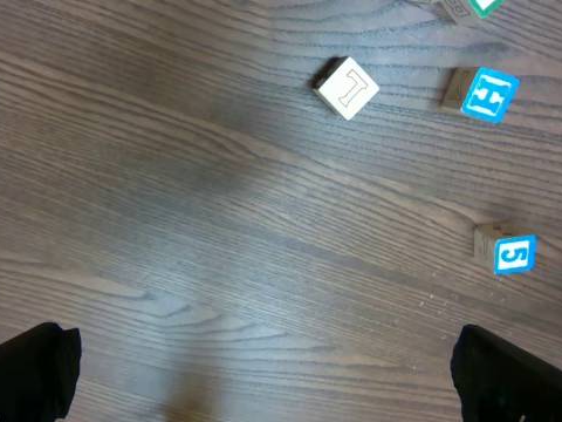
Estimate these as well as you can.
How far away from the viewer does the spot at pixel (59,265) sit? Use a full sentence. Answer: The depth of the spot at pixel (59,265) is 12.6in.
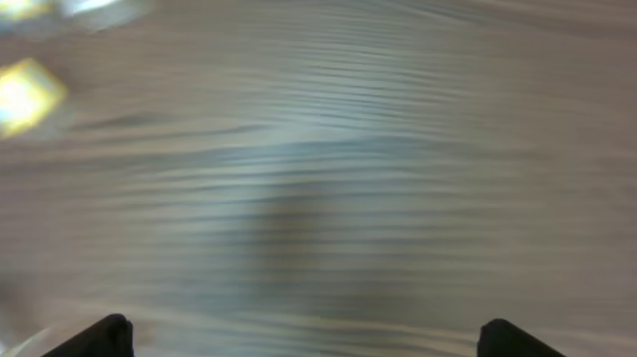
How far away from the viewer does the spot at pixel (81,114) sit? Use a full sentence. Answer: The depth of the spot at pixel (81,114) is 10.4in.
